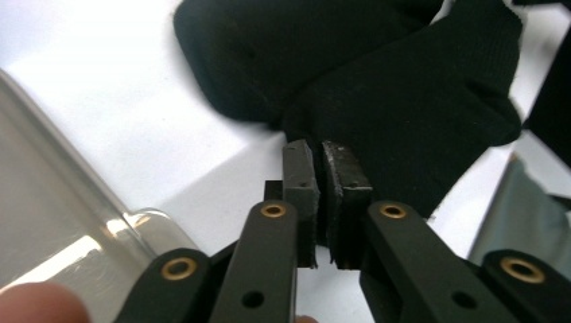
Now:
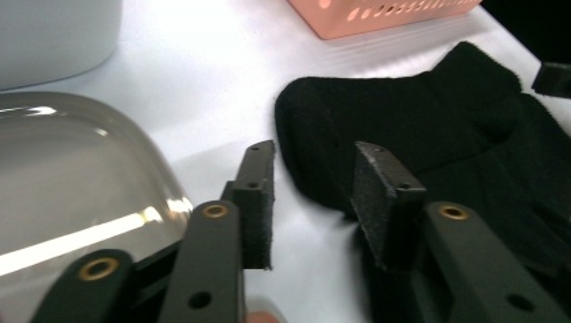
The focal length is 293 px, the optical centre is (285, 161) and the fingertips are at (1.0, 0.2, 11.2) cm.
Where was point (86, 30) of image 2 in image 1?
out of view
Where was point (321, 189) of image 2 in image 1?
[238, 102]
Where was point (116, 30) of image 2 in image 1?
out of view
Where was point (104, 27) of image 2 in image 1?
out of view
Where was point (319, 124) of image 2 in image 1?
[227, 35]
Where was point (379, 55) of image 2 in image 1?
out of view
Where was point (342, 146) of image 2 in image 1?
[259, 56]
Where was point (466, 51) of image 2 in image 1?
out of view
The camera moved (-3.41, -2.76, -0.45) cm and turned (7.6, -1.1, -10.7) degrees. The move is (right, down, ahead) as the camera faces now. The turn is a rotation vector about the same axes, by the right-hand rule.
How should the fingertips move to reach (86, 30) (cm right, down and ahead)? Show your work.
Same point in image 1: out of view, so can't triangulate
Depth ≈ 10.0 cm
Right of the camera = (x - centre x) · depth / focal length = (86 - 285) · 10.0 / 293 = -6.8 cm
Down from the camera = (y - centre y) · depth / focal length = (30 - 161) · 10.0 / 293 = -4.5 cm
Offset = (right, down, depth) - fingertips = (-6.8, -4.5, 10.0) - (1.0, 0.2, 11.2) = (-7.8, -4.7, -1.2) cm
Would closing now pinch that exact spot? no
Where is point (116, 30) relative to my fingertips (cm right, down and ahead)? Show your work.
Same point in image 1: out of view, so can't triangulate
Depth ≈ 11.6 cm
Right of the camera ≈ -6.8 cm
Down from the camera ≈ -5.3 cm
Offset = (right, down, depth) - fingertips = (-6.8, -5.3, 11.6) - (1.0, 0.2, 11.2) = (-7.8, -5.5, 0.4) cm
Would closing now pinch that exact spot? no
